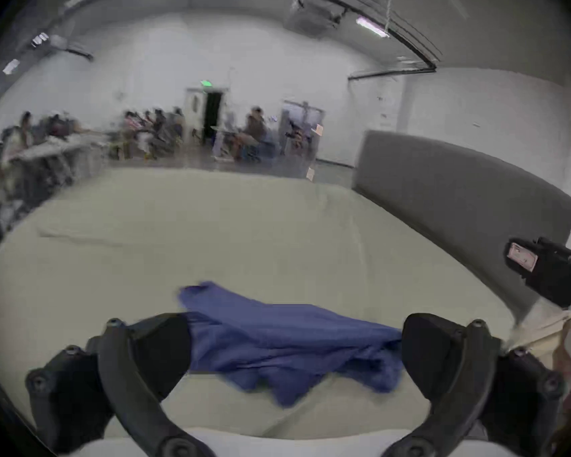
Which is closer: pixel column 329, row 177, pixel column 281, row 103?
Pixel column 329, row 177 is closest.

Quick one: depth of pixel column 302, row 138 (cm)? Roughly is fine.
Roughly 680 centimeters from the viewpoint.

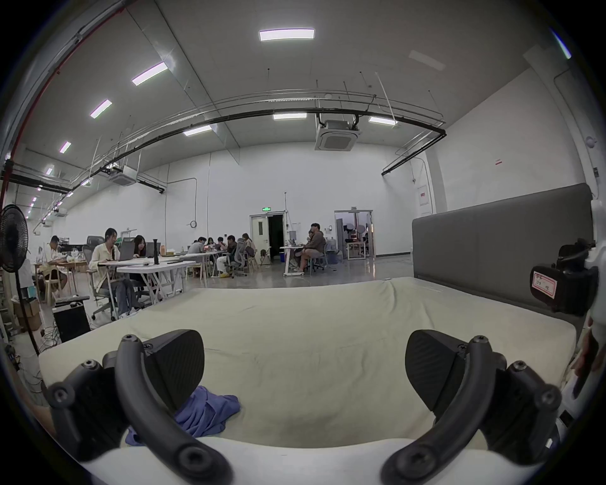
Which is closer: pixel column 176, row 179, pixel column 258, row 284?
Pixel column 258, row 284 is closest.

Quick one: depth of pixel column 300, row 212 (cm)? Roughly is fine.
Roughly 726 centimeters from the viewpoint.

